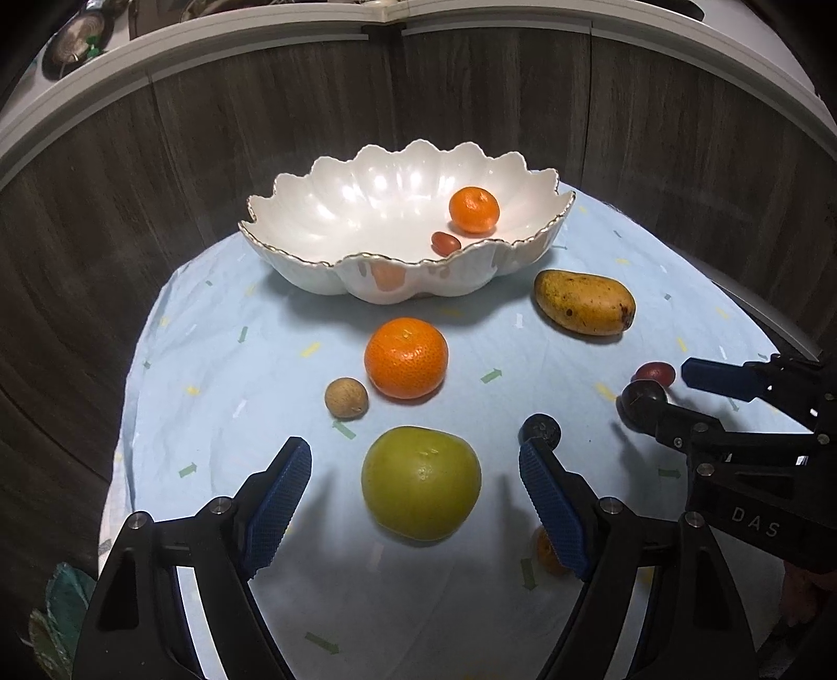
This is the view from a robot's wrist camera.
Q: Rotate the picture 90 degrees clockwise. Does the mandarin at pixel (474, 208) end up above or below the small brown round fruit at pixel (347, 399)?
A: below
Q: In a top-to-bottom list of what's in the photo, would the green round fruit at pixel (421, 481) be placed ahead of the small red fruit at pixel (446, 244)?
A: no
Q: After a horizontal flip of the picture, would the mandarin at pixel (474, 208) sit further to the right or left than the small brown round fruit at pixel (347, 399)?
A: left
